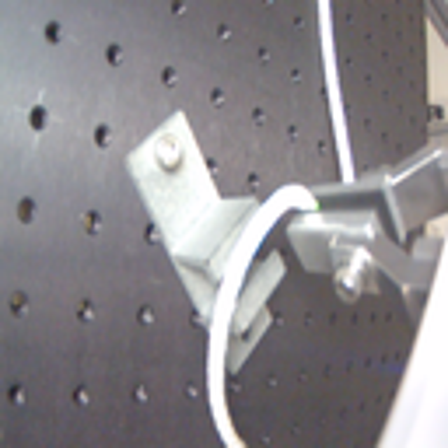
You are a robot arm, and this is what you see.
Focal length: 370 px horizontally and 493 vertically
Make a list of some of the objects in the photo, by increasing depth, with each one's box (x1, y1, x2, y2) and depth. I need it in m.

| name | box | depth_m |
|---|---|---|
| black perforated board | [0, 0, 427, 448] | 0.131 |
| metal screw | [154, 136, 182, 172] | 0.140 |
| metal bracket | [126, 112, 287, 374] | 0.145 |
| white cable | [318, 0, 354, 182] | 0.208 |

